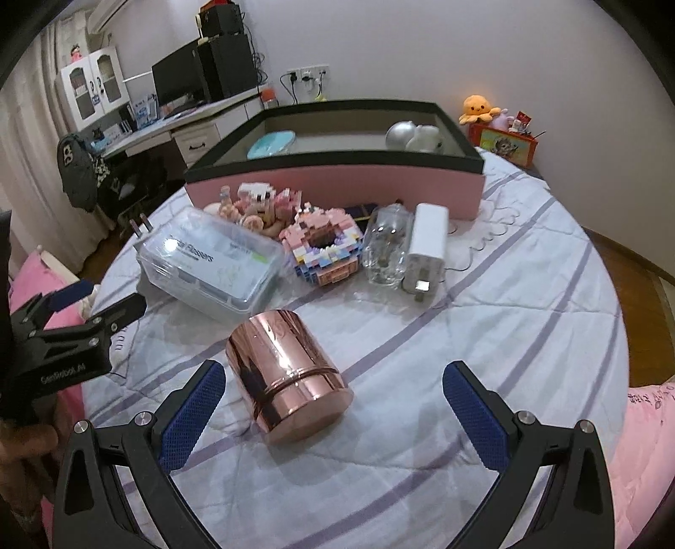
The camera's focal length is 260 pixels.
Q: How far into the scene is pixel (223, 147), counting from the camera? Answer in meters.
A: It's about 0.269 m away.
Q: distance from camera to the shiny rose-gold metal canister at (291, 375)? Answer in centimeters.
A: Around 9.8 cm.
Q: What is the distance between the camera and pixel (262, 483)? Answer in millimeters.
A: 99 mm.
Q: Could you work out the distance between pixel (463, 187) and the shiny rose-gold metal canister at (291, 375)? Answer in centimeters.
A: I get 19.0 cm.
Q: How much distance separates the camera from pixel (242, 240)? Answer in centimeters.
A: The depth is 16.2 cm.
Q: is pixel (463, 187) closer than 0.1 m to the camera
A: Nope
